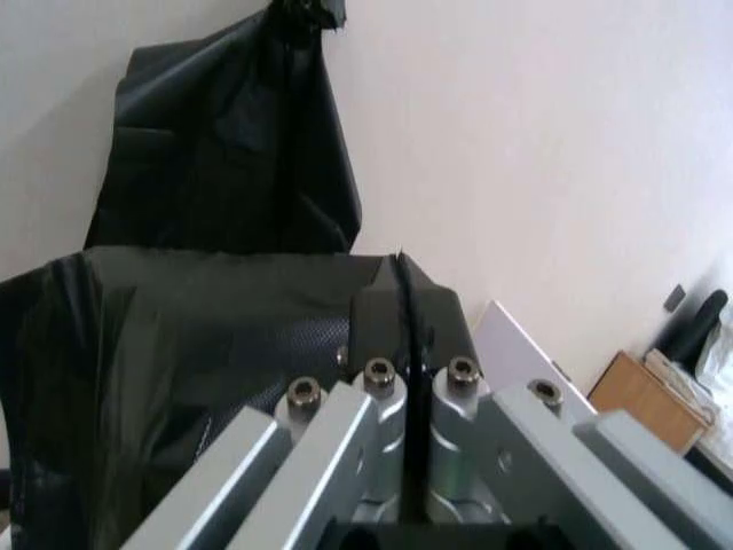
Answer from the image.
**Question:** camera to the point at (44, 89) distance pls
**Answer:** about 32 centimetres

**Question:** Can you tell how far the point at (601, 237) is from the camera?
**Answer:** about 97 centimetres

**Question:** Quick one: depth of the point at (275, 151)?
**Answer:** about 42 centimetres

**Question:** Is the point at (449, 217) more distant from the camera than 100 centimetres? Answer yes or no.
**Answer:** no

